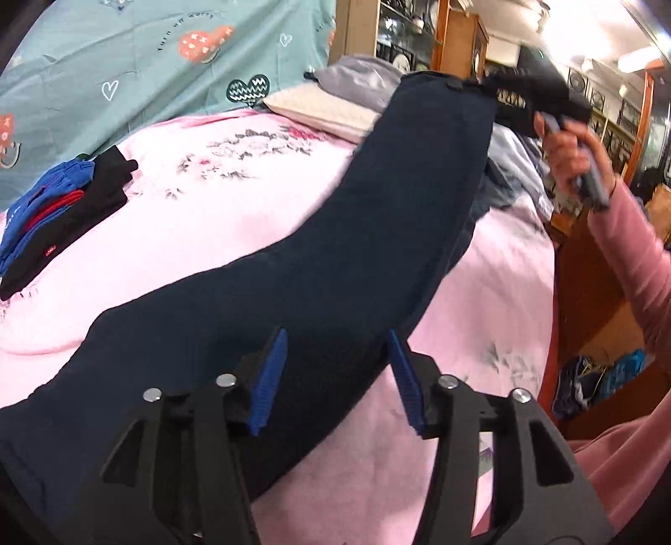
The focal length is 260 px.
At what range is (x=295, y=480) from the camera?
0.339 ft

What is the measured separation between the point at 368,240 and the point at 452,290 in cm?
10.3

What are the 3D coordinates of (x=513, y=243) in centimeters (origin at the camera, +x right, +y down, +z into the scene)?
(23.4, -3.1, 27.9)

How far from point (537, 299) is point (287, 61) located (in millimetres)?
917

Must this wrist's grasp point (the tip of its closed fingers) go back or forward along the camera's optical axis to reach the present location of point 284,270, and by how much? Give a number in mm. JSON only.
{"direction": "forward", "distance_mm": 44}

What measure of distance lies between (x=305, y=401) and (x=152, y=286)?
187mm

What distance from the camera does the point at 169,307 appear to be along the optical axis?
0.520ft

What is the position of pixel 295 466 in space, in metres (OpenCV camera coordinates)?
(-0.022, 0.110, 0.110)

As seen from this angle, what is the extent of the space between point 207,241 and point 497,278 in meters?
0.310

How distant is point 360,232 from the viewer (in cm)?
17.8

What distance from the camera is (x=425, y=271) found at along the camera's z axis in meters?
0.165

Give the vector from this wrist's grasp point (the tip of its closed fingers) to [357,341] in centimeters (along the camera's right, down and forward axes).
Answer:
(1.3, 0.8, 1.2)

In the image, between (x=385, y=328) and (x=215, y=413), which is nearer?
(x=215, y=413)

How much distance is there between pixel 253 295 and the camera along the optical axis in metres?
0.164

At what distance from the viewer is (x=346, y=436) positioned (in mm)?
125

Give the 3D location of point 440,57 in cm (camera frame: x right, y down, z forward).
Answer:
(81.5, -161.7, 137.7)

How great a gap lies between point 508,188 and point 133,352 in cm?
56.1

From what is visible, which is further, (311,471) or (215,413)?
(311,471)

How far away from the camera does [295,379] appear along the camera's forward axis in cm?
13.0

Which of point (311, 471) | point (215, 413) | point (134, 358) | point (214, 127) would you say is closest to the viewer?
point (215, 413)

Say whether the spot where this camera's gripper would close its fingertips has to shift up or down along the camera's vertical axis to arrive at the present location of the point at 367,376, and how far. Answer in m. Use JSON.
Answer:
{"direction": "down", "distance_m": 0.027}

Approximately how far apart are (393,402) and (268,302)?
101 millimetres

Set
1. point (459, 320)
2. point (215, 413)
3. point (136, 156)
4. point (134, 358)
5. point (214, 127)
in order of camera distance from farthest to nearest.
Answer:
point (214, 127)
point (136, 156)
point (459, 320)
point (134, 358)
point (215, 413)

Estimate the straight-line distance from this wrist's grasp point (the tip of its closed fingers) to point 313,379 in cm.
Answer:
2.9

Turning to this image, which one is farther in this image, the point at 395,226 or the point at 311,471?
the point at 395,226

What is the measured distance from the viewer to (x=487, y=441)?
11.0 cm

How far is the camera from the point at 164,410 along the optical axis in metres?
0.061
